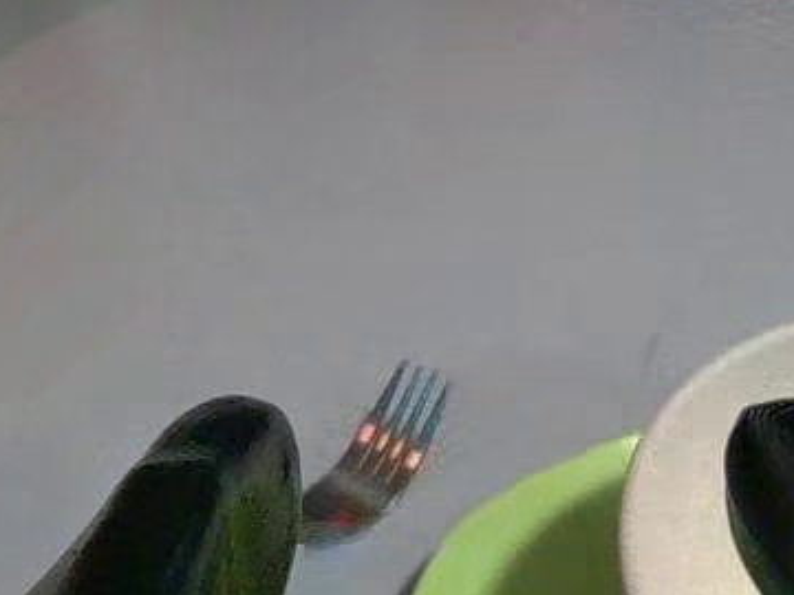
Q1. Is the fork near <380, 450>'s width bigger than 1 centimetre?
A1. yes

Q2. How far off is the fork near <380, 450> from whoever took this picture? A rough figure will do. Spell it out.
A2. twenty-seven centimetres

